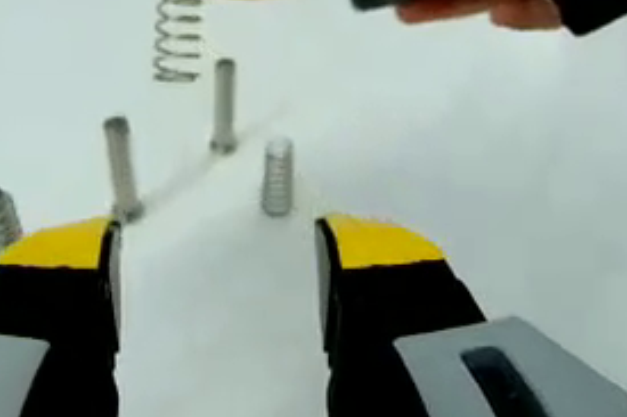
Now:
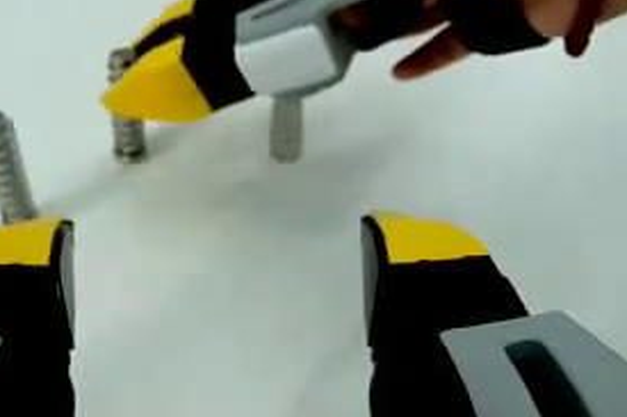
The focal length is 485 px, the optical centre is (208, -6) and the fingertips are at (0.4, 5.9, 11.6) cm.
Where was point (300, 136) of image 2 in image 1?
[291, 186]
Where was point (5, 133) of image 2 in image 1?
[5, 208]
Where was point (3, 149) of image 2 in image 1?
[3, 222]
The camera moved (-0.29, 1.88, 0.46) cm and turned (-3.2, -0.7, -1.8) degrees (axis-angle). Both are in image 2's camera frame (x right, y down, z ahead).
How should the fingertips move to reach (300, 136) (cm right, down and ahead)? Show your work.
In image 1: (291, 186)
Lens distortion: too large to triangulate
Estimated depth: about 23.4 cm
Right of the camera: about 4.6 cm
Down from the camera: about 7.2 cm
From the fingertips = (right, down, depth) - fingertips = (4.6, 7.2, 23.4) - (0.4, 5.9, 11.6) = (4.2, 1.3, 11.8) cm
Would the fingertips close on that exact spot? no
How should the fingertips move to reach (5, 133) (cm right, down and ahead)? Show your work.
In image 1: (5, 208)
Lens distortion: too large to triangulate
Estimated depth: about 16.0 cm
Right of the camera: about -7.4 cm
Down from the camera: about 5.1 cm
From the fingertips = (right, down, depth) - fingertips = (-7.4, 5.1, 16.0) - (0.4, 5.9, 11.6) = (-7.8, -0.8, 4.4) cm
Would the fingertips close on that exact spot? no
